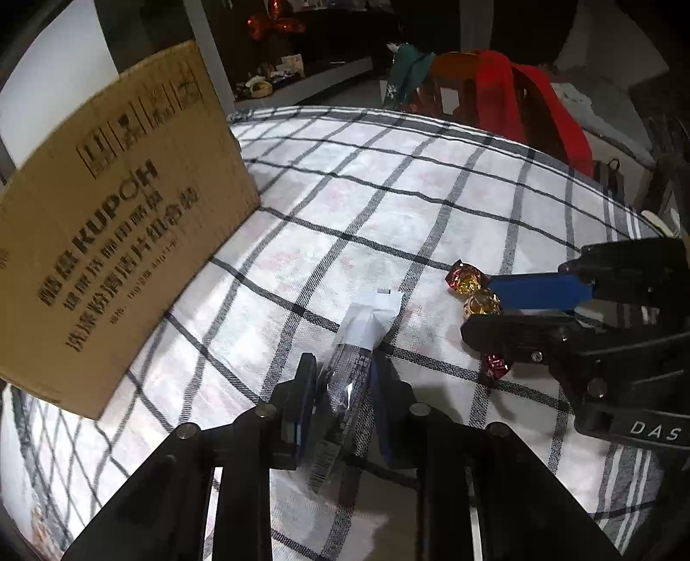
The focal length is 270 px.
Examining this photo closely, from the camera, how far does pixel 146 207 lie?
121 mm

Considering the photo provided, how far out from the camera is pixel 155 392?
136mm

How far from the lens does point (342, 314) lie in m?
0.149

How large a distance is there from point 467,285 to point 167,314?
0.665 ft

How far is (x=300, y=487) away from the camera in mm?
100

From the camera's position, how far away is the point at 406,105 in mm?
411

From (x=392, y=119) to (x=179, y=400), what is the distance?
0.358 meters

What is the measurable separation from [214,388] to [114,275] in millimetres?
94

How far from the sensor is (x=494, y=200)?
181 millimetres

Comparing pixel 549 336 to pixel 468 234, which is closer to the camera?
pixel 549 336

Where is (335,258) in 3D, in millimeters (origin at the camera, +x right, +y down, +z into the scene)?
(-4, -23, 171)

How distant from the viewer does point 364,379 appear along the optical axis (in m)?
0.112

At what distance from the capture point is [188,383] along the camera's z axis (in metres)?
0.138

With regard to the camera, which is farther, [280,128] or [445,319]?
[280,128]

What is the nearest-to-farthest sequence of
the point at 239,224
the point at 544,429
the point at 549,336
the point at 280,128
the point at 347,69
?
1. the point at 549,336
2. the point at 544,429
3. the point at 239,224
4. the point at 280,128
5. the point at 347,69

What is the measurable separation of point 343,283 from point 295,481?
114mm

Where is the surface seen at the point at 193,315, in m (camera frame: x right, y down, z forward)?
(-0.103, 0.015, 0.164)

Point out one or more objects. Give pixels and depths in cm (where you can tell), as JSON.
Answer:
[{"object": "clear-and-white long snack sachet", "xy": [354, 345]}, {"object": "cardboard box", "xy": [116, 241], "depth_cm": 11.1}, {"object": "wooden chair", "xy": [456, 90], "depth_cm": 39.4}, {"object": "candy", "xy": [482, 302], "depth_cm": 11.9}]
